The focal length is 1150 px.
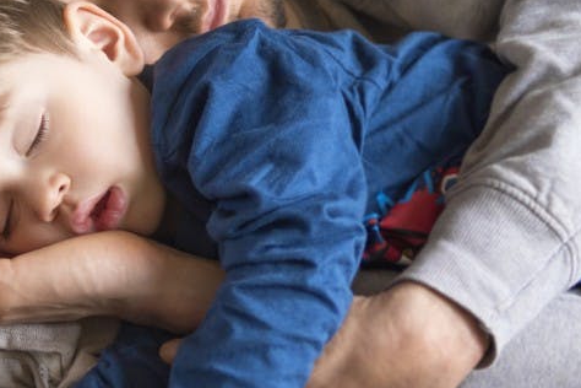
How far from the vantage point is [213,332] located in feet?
3.03

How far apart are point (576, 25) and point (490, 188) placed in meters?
0.25

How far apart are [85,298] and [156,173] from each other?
0.14 metres

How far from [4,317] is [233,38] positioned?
33cm

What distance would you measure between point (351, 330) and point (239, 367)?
0.39 feet

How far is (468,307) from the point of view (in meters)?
0.96

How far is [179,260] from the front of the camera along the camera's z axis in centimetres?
106

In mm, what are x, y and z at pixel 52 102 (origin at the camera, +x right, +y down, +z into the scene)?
(-210, -80, 1019)

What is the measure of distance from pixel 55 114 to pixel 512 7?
1.67ft

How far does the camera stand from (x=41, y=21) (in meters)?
1.08

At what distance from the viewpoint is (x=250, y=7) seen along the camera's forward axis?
137 cm

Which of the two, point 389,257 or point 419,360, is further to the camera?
point 389,257

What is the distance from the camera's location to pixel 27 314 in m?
1.05

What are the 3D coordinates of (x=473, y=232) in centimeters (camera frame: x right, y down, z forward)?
(16, 3, 99)

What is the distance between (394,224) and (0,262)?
14.7 inches

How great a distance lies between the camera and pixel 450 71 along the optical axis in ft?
3.95

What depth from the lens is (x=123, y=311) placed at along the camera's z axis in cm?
106

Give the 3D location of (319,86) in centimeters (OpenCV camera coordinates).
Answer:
(3, -10, 104)

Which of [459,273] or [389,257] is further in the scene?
[389,257]

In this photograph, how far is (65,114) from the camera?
1.02 meters
